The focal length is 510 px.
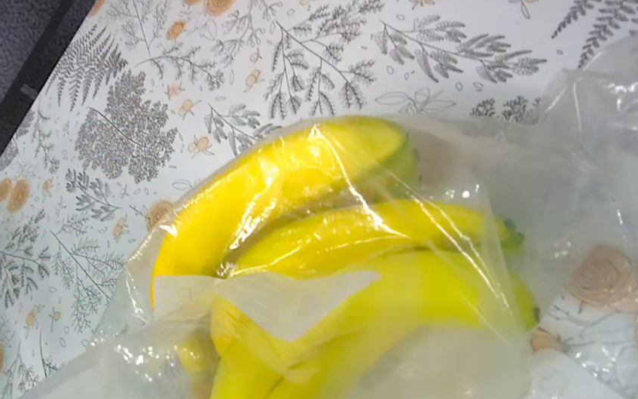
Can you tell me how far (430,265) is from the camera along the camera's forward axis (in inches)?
9.47

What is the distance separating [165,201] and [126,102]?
0.133 metres

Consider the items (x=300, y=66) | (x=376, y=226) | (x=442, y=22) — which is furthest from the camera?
(x=300, y=66)

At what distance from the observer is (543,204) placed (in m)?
0.294

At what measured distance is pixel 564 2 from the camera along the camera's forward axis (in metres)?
0.339

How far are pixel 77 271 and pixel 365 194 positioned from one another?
1.000 feet

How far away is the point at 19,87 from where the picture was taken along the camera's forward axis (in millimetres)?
612

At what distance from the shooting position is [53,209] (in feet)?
1.586

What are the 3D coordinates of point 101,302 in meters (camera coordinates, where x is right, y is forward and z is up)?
(-0.186, 0.402, -0.082)

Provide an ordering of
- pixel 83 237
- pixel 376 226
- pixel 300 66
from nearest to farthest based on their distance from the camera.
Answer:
pixel 376 226 < pixel 300 66 < pixel 83 237

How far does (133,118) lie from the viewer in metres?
0.476

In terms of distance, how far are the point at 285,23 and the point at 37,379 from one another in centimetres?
35.8

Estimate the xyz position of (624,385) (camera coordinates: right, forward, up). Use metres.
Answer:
(0.127, 0.252, -0.077)

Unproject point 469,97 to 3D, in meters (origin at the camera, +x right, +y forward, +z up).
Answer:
(0.082, 0.338, 0.053)

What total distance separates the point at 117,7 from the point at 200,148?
0.254 m

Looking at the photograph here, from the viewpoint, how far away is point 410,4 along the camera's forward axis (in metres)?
0.385

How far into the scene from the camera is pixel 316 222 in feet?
0.812

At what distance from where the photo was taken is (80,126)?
51.4 cm

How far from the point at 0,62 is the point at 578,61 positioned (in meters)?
0.598

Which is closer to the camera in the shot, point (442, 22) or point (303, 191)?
point (303, 191)

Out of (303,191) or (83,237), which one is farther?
(83,237)

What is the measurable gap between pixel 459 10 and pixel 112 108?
320 millimetres
